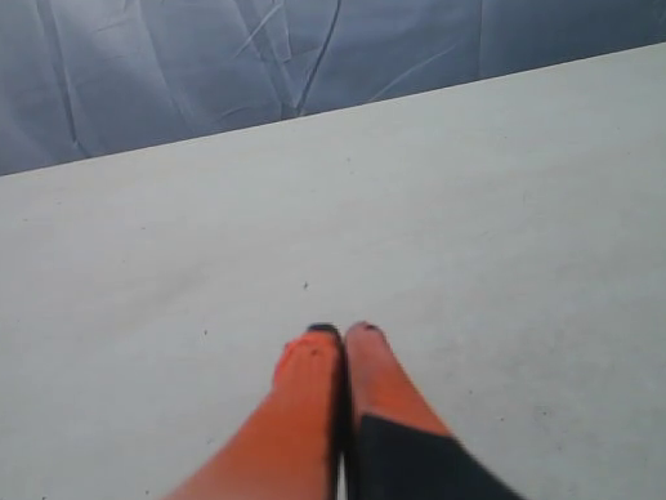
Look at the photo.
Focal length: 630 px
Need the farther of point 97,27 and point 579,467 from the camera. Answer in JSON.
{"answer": "point 97,27"}
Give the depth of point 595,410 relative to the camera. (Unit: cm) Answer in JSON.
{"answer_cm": 41.8}
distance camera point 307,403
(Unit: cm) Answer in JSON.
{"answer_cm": 8.8}
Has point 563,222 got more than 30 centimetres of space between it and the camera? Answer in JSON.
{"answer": true}
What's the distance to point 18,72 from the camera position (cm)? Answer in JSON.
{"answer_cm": 69.0}
